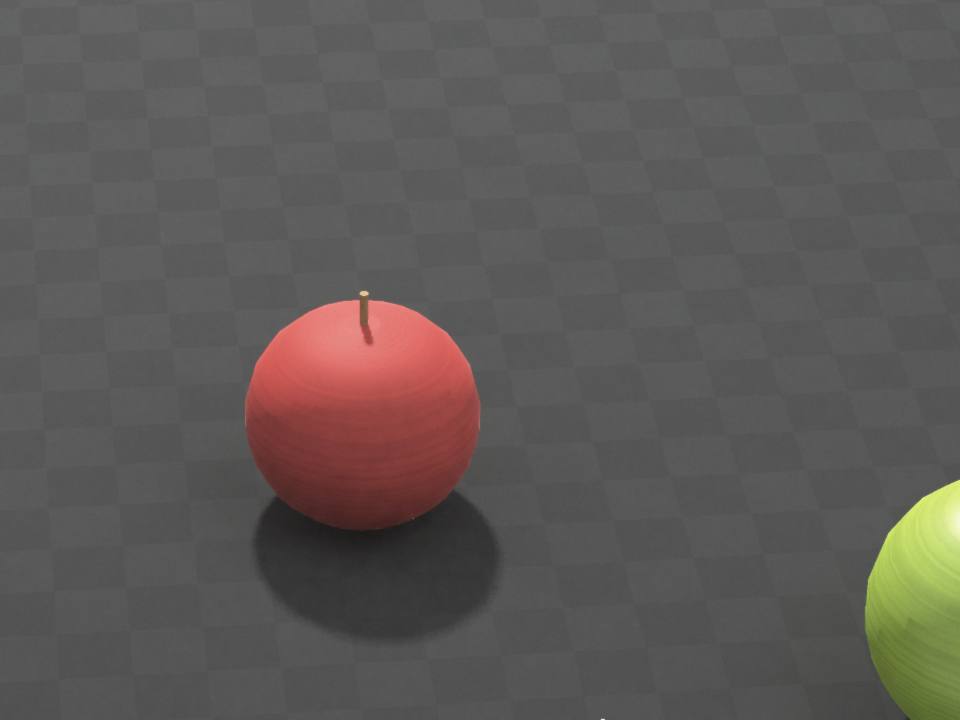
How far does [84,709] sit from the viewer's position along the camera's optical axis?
1.105m

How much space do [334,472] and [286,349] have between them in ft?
0.128

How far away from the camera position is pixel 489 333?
4.159 feet

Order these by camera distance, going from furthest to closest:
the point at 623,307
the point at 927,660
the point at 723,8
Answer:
the point at 723,8 > the point at 623,307 > the point at 927,660

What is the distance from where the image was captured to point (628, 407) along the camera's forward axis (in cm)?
123.5

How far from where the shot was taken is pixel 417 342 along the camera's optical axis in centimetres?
115.3

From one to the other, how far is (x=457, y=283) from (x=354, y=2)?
0.190m

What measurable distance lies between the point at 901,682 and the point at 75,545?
0.248 m

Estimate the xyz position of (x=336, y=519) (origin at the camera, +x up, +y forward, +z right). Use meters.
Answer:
(-0.045, 1.158, -0.041)

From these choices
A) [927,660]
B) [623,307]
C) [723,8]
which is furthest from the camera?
[723,8]

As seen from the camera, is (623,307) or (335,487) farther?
(623,307)

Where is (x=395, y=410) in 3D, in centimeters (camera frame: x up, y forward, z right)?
(-1.4, 114.0, -2.4)

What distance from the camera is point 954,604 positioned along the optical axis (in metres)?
1.058

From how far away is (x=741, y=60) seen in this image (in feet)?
4.653

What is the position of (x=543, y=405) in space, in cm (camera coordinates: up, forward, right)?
(-1.4, 123.5, 1.9)

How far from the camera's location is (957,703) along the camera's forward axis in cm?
106.4

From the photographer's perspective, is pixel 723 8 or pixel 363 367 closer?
pixel 363 367

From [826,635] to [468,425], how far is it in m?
0.118

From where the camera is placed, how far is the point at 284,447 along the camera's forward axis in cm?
114.8

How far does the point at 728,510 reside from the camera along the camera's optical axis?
1191mm

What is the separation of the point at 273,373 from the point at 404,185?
0.201m

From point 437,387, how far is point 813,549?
121 millimetres
